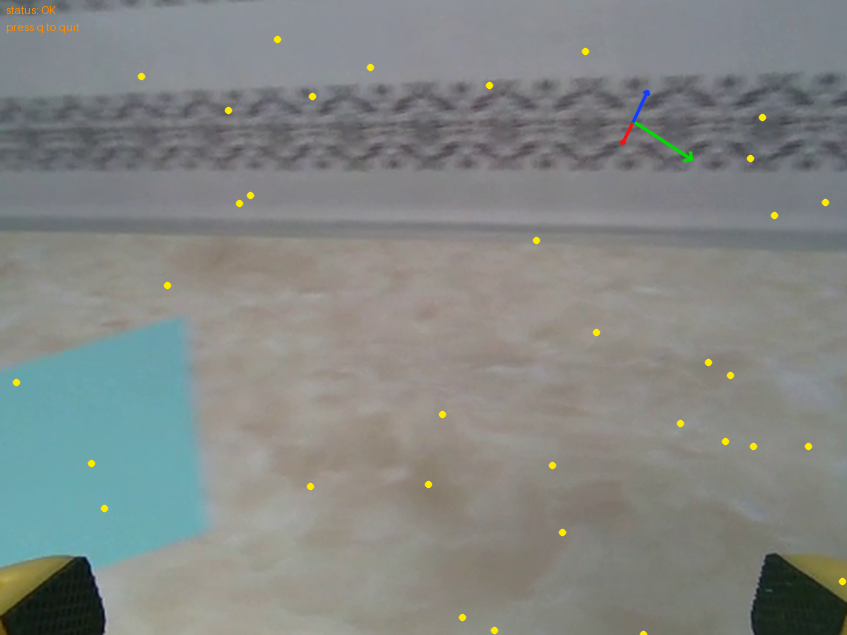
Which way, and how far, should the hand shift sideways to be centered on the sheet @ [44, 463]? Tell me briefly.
226 mm left to line up with the sheet @ [44, 463].

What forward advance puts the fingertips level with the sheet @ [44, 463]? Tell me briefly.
Approx. 262 mm.

